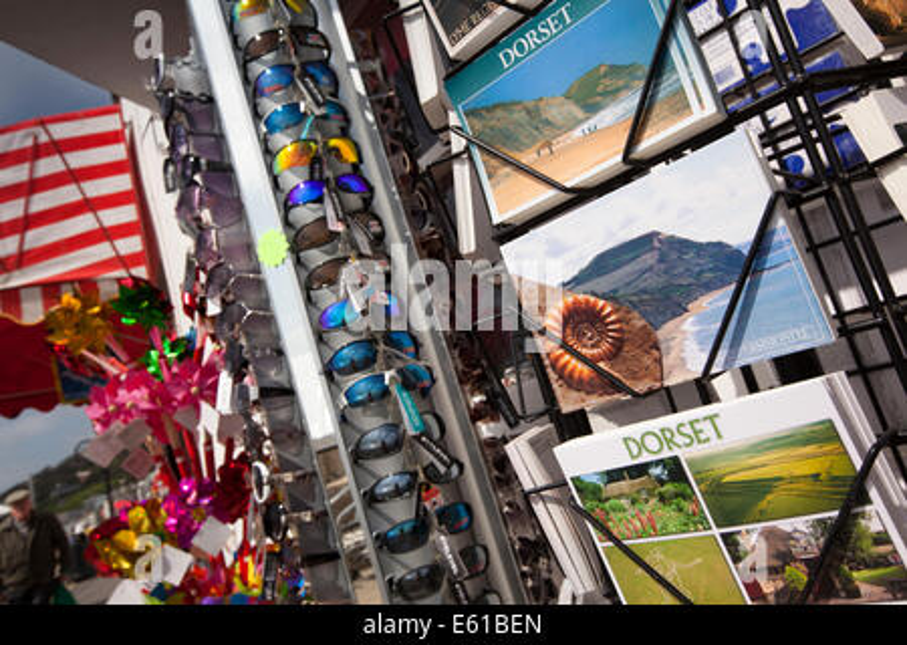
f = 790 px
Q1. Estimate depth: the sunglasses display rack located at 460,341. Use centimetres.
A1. Approximately 108.1 cm

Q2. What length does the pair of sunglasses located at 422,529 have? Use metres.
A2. Approximately 0.121 m

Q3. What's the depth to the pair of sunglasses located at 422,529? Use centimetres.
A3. Approximately 95.6 cm

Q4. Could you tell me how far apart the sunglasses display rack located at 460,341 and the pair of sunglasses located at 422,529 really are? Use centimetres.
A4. Approximately 26.2 cm

